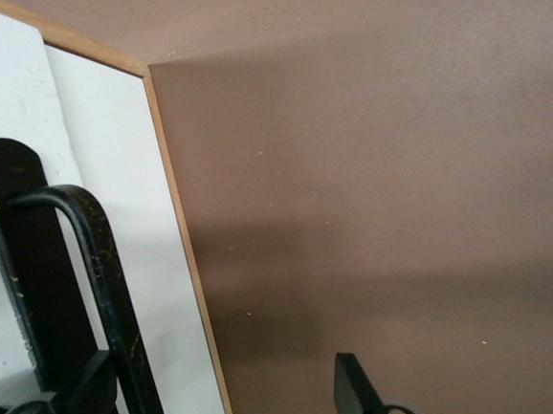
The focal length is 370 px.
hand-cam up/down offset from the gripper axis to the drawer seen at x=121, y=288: up: 2 inches
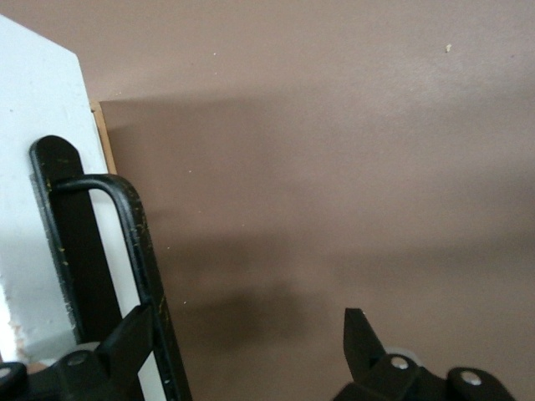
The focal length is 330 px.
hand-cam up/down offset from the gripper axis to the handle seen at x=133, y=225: up: 2 inches
